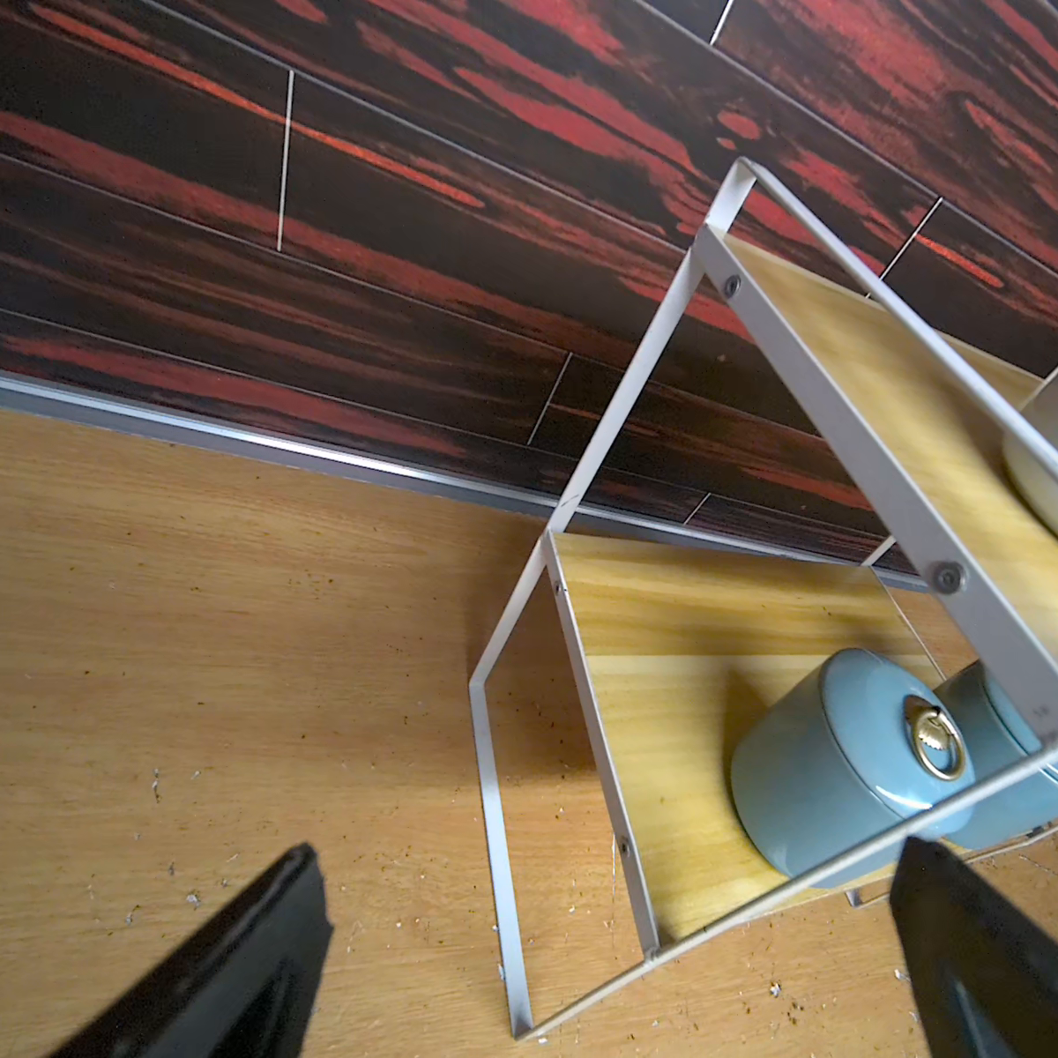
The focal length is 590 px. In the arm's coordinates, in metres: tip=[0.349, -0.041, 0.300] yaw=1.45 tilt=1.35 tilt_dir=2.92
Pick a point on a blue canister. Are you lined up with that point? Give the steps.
Blue canister: at (849, 758)
Going straight down, the gripper lands: below the image
Offset right in the image ≈ 0.129 m
Offset up in the image ≈ 0.080 m
Image right, in the arm's axes = (cos(yaw), sin(yaw)) = (cos(1.45), sin(1.45)) = (0.121, 0.993)
Image up, in the arm's axes = (-sin(yaw), cos(yaw)) = (-0.993, 0.121)
Move = offset right × image right + offset up × image up = 0.129 × (0.121, 0.993) + 0.080 × (-0.993, 0.121) = (-0.064, 0.138) m
New position = tip + move = (0.349, -0.041) + (-0.064, 0.138) = (0.285, 0.097) m
Distance to move = √((-0.064)² + 0.138²) = 0.152 m
Lined up (within 0.02 m)? 0.152 ≥ 0.02, so no
